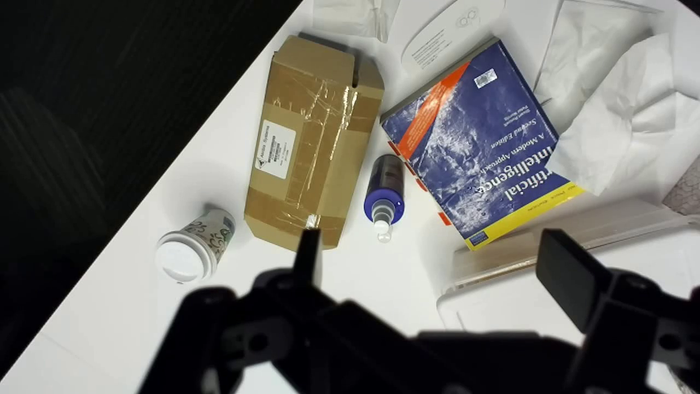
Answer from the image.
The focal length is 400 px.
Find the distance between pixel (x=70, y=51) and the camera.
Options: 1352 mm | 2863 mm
1352 mm
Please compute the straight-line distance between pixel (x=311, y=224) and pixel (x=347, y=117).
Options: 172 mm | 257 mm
172 mm
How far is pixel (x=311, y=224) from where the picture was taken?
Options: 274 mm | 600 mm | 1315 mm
600 mm
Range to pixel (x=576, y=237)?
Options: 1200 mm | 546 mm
546 mm
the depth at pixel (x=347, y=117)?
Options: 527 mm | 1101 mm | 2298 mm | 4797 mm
527 mm
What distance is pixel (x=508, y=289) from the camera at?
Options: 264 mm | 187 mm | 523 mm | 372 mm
523 mm
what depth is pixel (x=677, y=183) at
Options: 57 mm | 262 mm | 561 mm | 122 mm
561 mm
